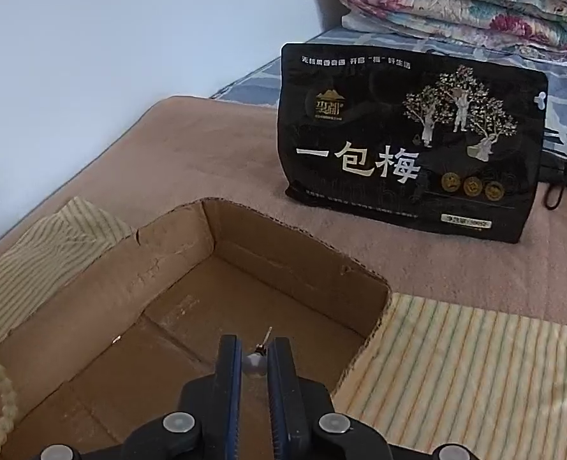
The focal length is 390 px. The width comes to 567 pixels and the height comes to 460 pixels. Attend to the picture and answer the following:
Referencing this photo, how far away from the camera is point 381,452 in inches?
2.72

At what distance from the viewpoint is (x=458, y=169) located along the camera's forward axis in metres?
0.305

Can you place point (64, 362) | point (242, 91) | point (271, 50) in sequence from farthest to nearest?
point (271, 50)
point (242, 91)
point (64, 362)

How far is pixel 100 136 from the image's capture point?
50.9 cm

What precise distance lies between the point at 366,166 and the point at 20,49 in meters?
0.418

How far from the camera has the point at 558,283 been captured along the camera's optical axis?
277 millimetres

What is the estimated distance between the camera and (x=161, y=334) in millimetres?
267

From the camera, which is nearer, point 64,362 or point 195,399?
point 195,399

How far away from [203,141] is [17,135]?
0.799ft

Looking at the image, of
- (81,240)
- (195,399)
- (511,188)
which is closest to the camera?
(195,399)

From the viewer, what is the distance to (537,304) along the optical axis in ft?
0.866

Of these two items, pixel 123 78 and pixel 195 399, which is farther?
pixel 123 78

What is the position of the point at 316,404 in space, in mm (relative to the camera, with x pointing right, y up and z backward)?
(8, -42, -87)

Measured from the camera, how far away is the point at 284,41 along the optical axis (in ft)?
2.871

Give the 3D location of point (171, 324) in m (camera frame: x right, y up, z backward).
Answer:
(-0.081, -0.069, -0.271)

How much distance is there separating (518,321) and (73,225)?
42.7 centimetres

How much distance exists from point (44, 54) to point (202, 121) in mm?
243

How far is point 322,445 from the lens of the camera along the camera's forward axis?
7.4 cm

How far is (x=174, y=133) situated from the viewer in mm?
523

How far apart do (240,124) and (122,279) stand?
321 mm

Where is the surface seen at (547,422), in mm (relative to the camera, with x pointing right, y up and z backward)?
(175, -121, -188)

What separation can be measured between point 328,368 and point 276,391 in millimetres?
159
